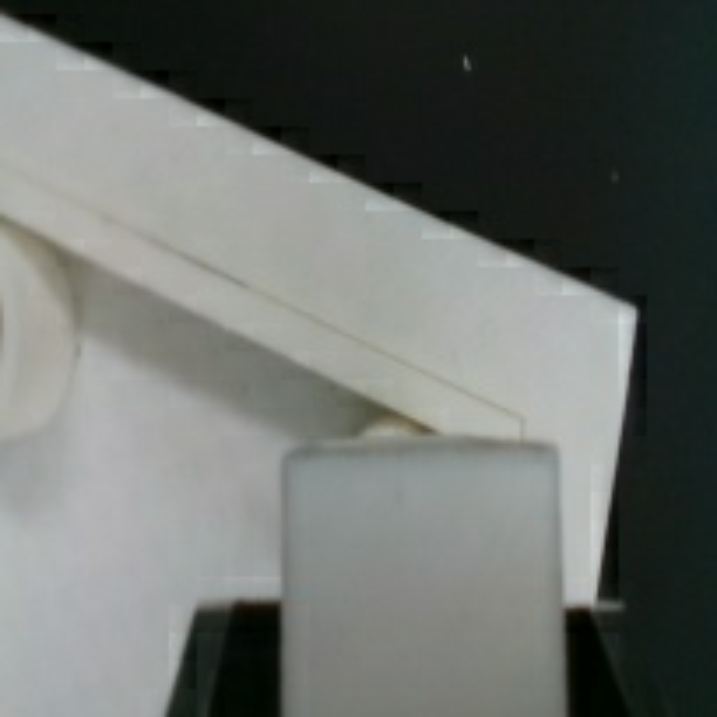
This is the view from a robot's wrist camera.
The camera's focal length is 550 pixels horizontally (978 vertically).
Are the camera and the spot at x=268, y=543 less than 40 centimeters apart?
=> yes
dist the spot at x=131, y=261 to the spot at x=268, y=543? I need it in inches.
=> 2.2 inches
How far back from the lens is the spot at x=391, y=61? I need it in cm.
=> 15.6 centimeters
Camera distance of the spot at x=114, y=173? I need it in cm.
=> 13.7 centimeters
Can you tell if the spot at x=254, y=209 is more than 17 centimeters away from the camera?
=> no
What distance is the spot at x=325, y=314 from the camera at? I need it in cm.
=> 13.1 centimeters
